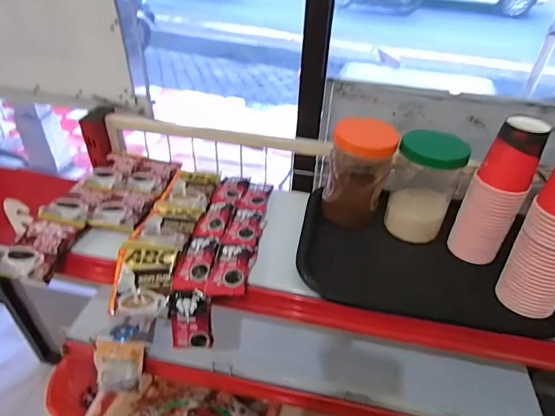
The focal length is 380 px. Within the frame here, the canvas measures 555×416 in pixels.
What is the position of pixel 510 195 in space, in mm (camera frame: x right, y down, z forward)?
(317, -16, 518)

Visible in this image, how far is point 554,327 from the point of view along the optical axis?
49.9 centimetres

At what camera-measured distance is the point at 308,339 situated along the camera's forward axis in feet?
2.42

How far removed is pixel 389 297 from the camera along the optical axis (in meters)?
0.66

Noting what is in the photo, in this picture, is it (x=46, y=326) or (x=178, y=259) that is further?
(x=46, y=326)

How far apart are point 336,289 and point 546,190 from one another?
0.38 metres

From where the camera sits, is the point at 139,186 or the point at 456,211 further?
the point at 139,186

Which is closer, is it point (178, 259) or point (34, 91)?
point (178, 259)

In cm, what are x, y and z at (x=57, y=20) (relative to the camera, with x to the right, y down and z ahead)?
(-41.2, -35.1, 71.4)

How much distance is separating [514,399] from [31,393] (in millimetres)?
1653

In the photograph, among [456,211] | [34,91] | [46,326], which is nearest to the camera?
[456,211]

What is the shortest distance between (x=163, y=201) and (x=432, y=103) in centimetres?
49.5

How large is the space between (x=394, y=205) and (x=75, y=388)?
124.3cm

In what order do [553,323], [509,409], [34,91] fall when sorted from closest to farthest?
[553,323] → [509,409] → [34,91]

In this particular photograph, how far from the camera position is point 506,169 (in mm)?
504

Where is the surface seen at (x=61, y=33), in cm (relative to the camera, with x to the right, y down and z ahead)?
(-41.0, -33.2, 72.6)

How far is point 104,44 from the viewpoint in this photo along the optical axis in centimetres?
70.5

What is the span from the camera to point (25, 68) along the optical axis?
0.77m

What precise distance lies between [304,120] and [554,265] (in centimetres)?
44.3

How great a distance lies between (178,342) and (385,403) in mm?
387

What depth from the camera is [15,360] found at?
1.61 meters

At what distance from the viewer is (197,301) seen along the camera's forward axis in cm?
51.5

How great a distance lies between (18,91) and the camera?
31.51 inches
